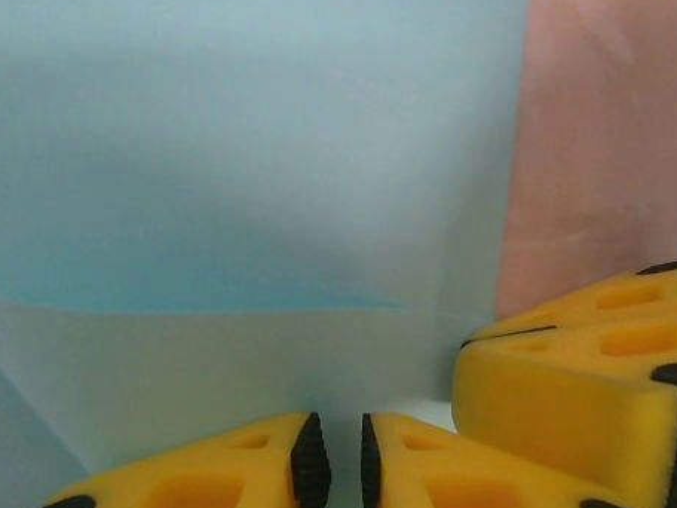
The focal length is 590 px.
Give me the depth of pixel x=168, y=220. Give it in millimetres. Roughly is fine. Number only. 85
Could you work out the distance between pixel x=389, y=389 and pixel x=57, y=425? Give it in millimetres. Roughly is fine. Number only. 51
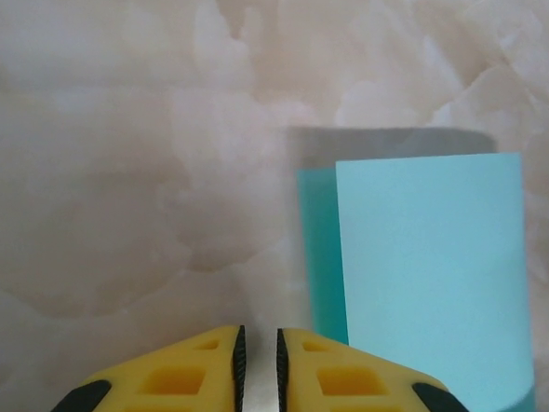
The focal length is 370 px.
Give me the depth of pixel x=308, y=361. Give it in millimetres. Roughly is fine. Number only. 71
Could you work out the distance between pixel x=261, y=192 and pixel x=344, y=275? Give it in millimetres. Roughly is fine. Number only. 38
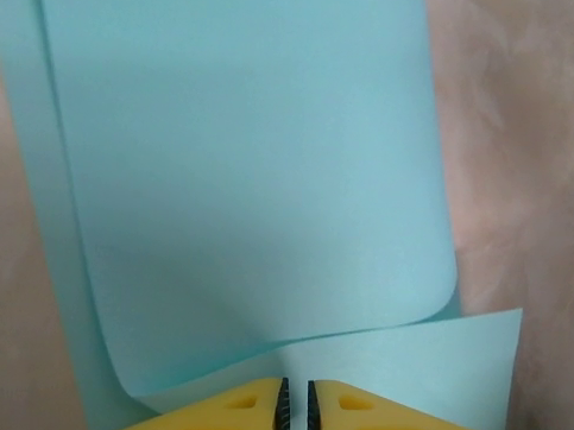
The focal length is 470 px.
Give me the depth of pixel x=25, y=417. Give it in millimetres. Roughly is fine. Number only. 71
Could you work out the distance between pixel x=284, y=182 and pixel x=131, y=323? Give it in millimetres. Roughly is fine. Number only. 42
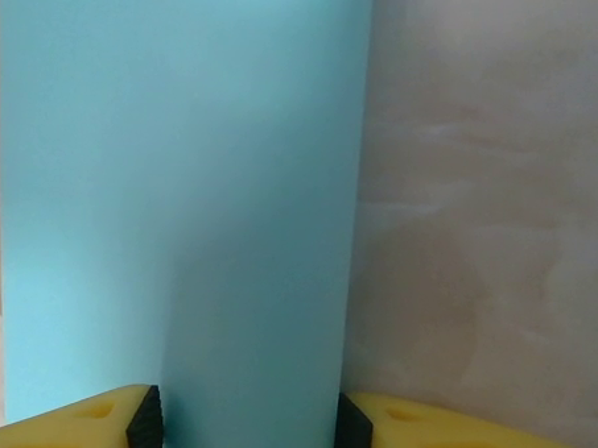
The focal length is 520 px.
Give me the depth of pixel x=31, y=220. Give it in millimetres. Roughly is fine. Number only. 112
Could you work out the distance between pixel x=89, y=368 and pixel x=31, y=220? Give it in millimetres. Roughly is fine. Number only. 36
